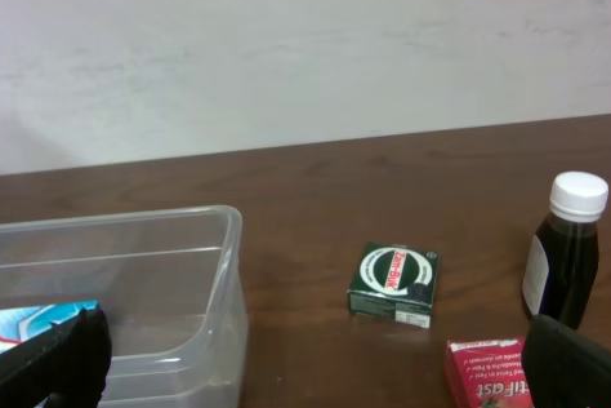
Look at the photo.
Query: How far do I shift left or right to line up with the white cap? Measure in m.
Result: 0.156 to the right
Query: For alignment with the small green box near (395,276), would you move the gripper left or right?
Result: right
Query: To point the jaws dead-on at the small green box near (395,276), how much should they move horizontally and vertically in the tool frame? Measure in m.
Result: 0.060 to the right, 0.121 down
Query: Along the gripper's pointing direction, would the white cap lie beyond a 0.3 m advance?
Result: No.
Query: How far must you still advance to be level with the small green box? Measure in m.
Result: 0.195
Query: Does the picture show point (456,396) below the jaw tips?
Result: Yes.
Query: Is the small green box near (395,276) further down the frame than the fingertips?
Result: No.
